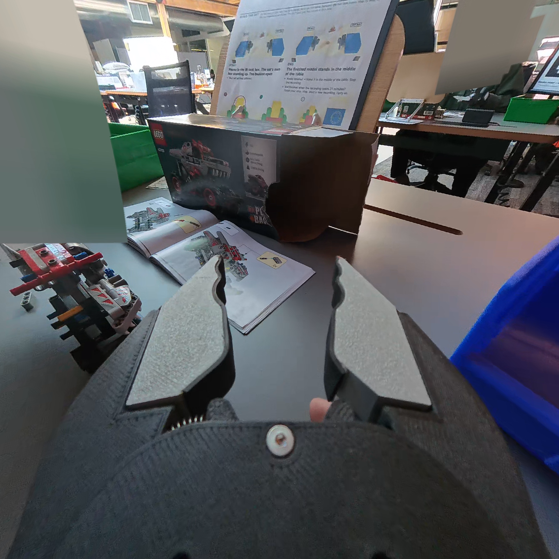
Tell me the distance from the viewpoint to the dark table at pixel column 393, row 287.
0.281 m
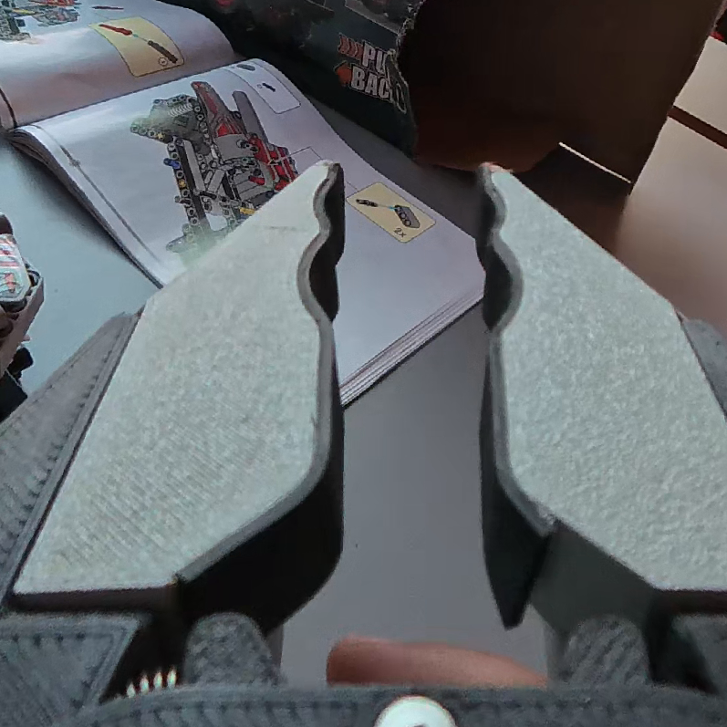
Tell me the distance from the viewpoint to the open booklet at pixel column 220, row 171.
0.320 m
